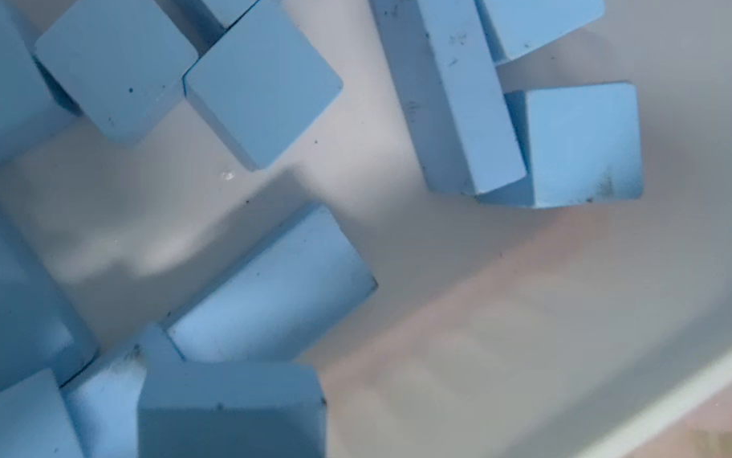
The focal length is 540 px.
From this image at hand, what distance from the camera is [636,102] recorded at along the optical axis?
16.8 centimetres

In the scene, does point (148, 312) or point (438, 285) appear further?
point (438, 285)

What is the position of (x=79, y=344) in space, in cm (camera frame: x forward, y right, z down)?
(13.6, -7.7, 3.0)

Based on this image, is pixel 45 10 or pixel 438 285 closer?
pixel 45 10

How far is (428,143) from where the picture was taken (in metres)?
0.162

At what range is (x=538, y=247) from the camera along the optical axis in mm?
184

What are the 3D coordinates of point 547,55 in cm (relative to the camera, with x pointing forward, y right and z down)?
(18.0, 5.3, -5.1)

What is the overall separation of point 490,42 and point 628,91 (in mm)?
38

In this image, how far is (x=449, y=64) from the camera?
14.5 centimetres

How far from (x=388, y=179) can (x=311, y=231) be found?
0.102ft

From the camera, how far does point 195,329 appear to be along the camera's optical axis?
0.143 metres

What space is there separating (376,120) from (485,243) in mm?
49

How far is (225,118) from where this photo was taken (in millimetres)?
128

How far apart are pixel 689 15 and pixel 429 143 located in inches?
2.62

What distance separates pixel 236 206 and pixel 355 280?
3.9cm

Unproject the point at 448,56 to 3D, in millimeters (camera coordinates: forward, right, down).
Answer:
(145, 20, -42)

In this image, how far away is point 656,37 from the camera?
0.161 metres

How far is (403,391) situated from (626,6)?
115 mm

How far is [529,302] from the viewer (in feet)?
0.557

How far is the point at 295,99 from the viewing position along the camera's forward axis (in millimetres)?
133
